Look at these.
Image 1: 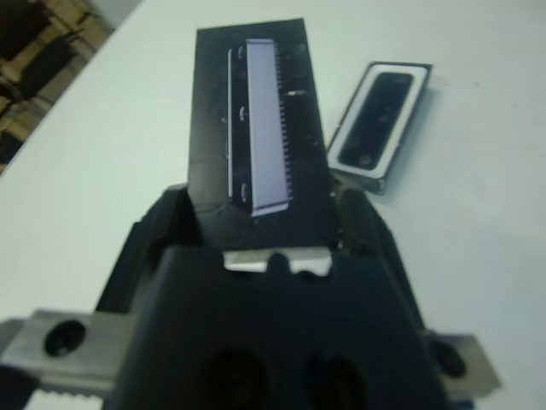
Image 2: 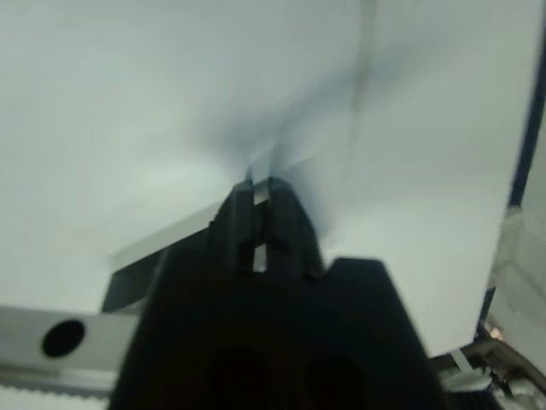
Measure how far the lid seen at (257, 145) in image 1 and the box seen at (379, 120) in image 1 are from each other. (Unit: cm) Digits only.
13.2

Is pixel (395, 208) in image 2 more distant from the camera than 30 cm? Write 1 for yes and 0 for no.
0

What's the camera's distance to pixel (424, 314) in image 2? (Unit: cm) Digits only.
24.7

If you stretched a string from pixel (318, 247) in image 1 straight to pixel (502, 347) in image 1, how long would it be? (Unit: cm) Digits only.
13.1

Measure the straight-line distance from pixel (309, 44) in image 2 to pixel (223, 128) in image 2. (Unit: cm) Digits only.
3.9

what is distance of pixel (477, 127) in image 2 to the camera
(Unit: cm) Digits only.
10.7

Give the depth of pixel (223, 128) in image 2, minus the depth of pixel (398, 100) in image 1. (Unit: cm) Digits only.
-9.6

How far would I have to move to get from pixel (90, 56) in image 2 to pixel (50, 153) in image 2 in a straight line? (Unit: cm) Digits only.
4.1

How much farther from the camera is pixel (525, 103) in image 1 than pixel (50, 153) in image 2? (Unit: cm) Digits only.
8.0

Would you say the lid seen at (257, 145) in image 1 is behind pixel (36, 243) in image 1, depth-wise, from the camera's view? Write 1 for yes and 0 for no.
0

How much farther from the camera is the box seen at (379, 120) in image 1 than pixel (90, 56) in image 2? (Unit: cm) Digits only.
11.6

